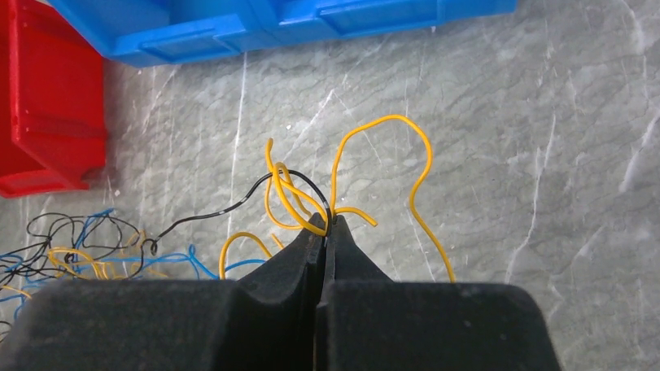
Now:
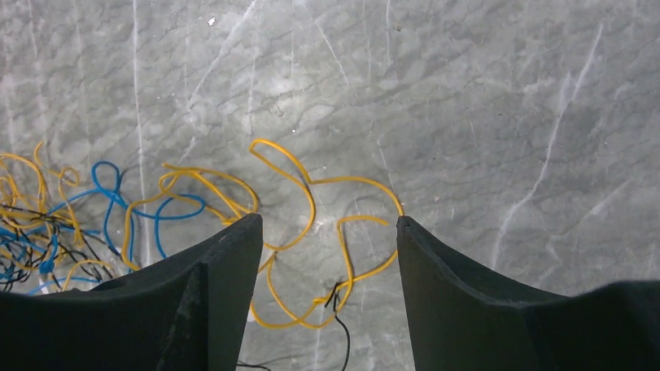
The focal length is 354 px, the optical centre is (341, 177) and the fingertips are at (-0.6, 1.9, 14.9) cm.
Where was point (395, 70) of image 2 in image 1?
[414, 152]
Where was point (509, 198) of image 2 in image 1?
[510, 244]
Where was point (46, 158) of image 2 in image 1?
[162, 226]
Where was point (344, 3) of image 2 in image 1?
[377, 111]
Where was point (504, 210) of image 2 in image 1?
[508, 254]
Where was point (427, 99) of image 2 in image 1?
[438, 171]
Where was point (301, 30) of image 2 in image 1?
[348, 129]
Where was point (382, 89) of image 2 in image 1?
[406, 166]
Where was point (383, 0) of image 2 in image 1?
[403, 108]
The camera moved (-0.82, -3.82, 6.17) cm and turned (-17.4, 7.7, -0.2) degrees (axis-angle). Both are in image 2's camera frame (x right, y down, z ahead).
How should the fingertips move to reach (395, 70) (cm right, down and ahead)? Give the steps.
Match in image 1: (414, 152)
Lens distortion: small
Corrected for the turn = (414, 152) rotated by (17.4, -7.7, 0.2) degrees = (369, 40)
Shift in y = 40 - 70 = -30 px
Pixels from centre = 40 - 177 = -137 px
Depth = (focal length * move down - pixels from centre * move ahead) / shift = (354 * (-3.82) - (-137) * 6.17) / (-30) = (-1352.28 - (-845.29)) / (-30) = -506.99 / (-30) = 16.9 cm
Right of the camera = (x - centre x) * depth / focal length = (395 - 341) * 16.9 / 354 = 2.6 cm
Down from the camera = (y - centre y) * depth / focal length = (70 - 177) * 16.9 / 354 = -5.1 cm
Offset = (right, down, depth) - fingertips = (2.6, -5.1, 16.9) - (-0.6, 1.9, 14.9) = (3.2, -7.0, 2.0) cm
Between the fingers? no
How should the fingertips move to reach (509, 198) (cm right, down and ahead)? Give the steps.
Match in image 1: (510, 244)
Lens distortion: small
Corrected for the turn = (510, 244) rotated by (17.4, -7.7, 0.2) degrees = (453, 135)
Shift in y = 135 - 198 = -63 px
Pixels from centre = 135 - 177 = -42 px
Depth = (focal length * move down - pixels from centre * move ahead) / shift = (354 * (-3.82) - (-42) * 6.17) / (-63) = (-1352.28 - (-259.14)) / (-63) = -1093.14 / (-63) = 17.4 cm
Right of the camera = (x - centre x) * depth / focal length = (509 - 341) * 17.4 / 354 = 8.3 cm
Down from the camera = (y - centre y) * depth / focal length = (198 - 177) * 17.4 / 354 = 1.0 cm
Offset = (right, down, depth) - fingertips = (8.3, 1.0, 17.4) - (-0.6, 1.9, 14.9) = (8.9, -0.9, 2.5) cm
Between the fingers? no
